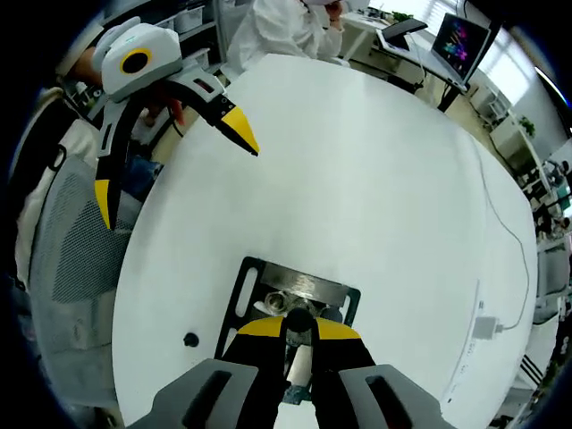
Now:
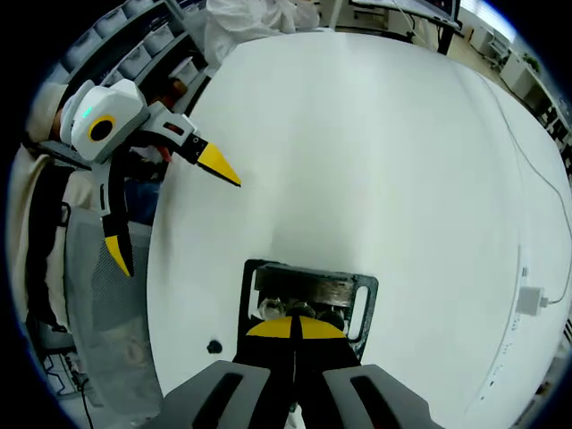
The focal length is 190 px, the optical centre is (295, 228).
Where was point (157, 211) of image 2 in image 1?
[152, 188]
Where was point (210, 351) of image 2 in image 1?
[187, 344]
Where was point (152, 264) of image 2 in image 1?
[133, 242]
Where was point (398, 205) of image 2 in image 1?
[383, 231]
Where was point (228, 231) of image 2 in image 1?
[228, 224]
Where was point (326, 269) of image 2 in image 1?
[317, 276]
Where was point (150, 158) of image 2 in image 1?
[142, 139]
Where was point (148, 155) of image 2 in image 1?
[141, 135]
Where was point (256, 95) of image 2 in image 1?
[276, 106]
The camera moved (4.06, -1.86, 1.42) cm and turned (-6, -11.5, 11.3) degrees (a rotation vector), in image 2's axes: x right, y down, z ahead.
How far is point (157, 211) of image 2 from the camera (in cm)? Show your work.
Same point in image 1: (152, 188)
Lens distortion: too large to triangulate
Estimated depth ≈ 24.0 cm
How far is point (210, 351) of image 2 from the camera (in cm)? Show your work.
Same point in image 1: (187, 344)
Lens distortion: too large to triangulate
Estimated depth ≈ 17.7 cm
